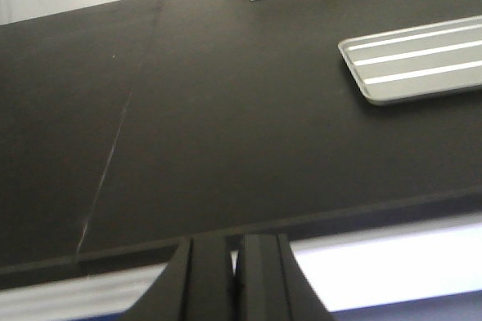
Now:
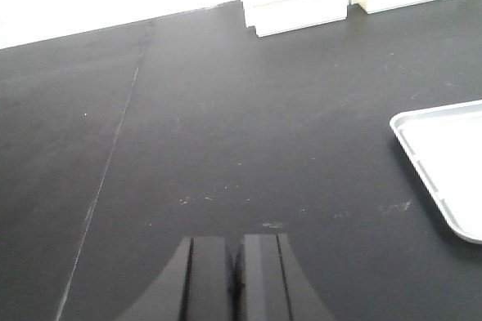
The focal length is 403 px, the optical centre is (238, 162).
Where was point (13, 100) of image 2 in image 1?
[53, 51]
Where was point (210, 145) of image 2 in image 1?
[210, 69]
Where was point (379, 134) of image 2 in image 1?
[331, 55]
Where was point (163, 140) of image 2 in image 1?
[175, 68]
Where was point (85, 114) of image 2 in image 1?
[113, 56]
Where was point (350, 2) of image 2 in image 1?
out of view
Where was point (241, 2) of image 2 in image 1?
out of view
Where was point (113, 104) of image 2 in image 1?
[135, 50]
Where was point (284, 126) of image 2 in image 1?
[265, 55]
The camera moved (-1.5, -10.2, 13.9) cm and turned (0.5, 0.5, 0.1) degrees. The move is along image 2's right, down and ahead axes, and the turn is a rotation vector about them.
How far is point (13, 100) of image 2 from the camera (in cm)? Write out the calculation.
In image 1: (53, 51)
Lens distortion: small
With the camera's turn undone = (53, 51) rotated by (-0.5, -0.5, -0.1) degrees = (49, 55)
Parallax in y = 55 − 100 = -45 px
Pixels from centre = 55 − 162 = -107 px
Depth = (focal length × move down − pixels from centre × move ahead) ÷ parallax = (403 × (-10.2) − (-107) × 13.9) ÷ (-45) = (-4110.6 − (-1487.3)) ÷ (-45) = -2623.3 ÷ (-45) = 58.3 cm
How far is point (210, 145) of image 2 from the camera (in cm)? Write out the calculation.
In image 1: (210, 69)
Lens distortion: small
With the camera's turn undone = (210, 69) rotated by (-0.5, -0.5, -0.1) degrees = (206, 73)
Parallax in y = 73 − 145 = -72 px
Pixels from centre = 73 − 162 = -89 px
Depth = (focal length × move down − pixels from centre × move ahead) ÷ parallax = (403 × (-10.2) − (-89) × 13.9) ÷ (-72) = (-4110.6 − (-1237.1)) ÷ (-72) = -2873.5 ÷ (-72) = 39.9 cm
